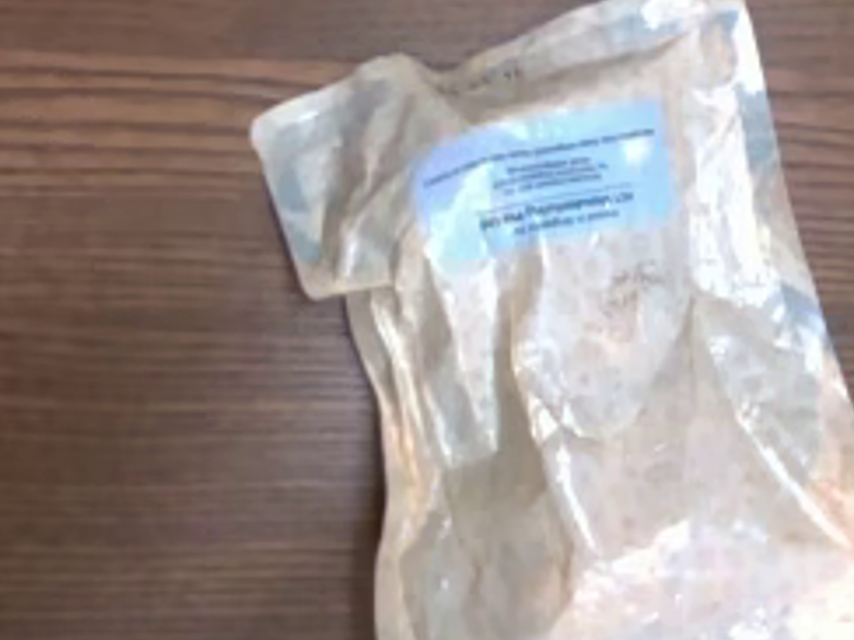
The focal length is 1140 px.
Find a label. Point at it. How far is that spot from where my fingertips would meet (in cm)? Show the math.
Where the fingertips would meet: pixel (536, 622), depth ≈ 9.5 cm
Label: pixel (554, 176), depth ≈ 30.7 cm
Ahead = object depth − fingertip depth = 30.7 − 9.5 = 21.2 cm
Right of the fingertips ≈ 0.3 cm
Down from the fingertips ≈ -4.5 cm
Total distance = √(ahead² + right² + down²) = √(21.2² + 0.3² + (-4.5)²) = 21.7 cm
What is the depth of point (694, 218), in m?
0.327
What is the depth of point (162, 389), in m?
0.312
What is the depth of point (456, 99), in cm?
32.2
